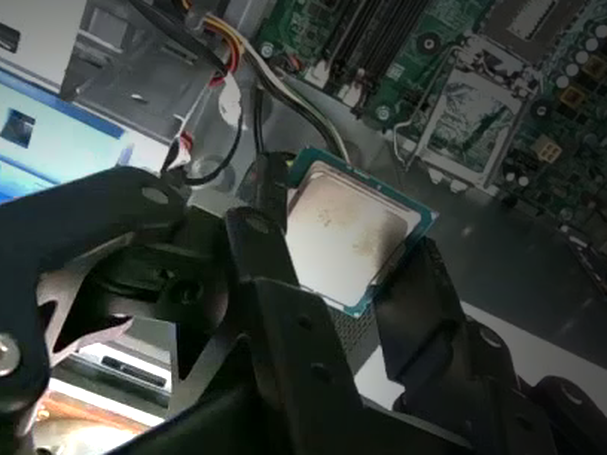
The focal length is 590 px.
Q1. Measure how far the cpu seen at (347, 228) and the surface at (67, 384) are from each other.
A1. approximately 5.6 inches

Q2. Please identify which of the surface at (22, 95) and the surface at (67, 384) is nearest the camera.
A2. the surface at (22, 95)

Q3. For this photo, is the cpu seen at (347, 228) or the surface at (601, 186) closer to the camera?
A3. the cpu seen at (347, 228)

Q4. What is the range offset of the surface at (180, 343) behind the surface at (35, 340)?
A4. approximately 1.6 inches

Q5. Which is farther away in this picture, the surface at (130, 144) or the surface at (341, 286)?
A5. the surface at (130, 144)

